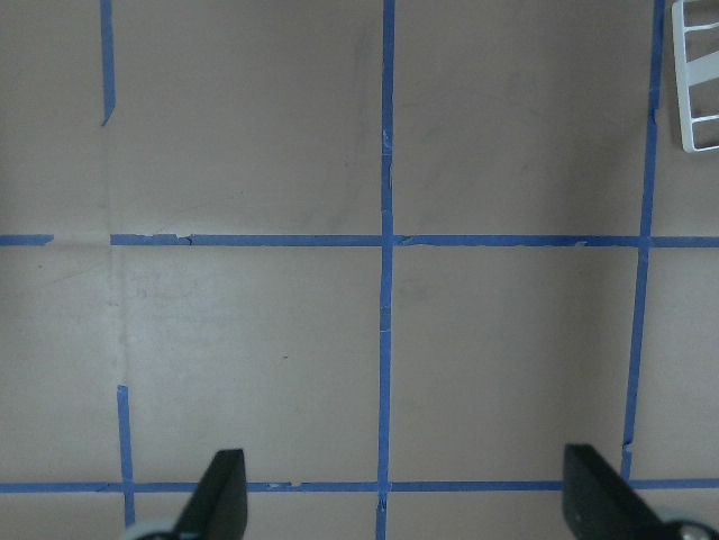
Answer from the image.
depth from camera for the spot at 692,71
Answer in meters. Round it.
about 0.44 m
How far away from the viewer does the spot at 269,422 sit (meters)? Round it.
about 0.50 m
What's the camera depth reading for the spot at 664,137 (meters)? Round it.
about 0.47 m
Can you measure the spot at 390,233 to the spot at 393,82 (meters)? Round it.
about 0.13 m
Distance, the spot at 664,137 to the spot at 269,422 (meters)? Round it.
about 0.45 m
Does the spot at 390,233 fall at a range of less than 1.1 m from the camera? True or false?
true
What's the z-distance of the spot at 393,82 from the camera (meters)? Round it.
about 0.46 m
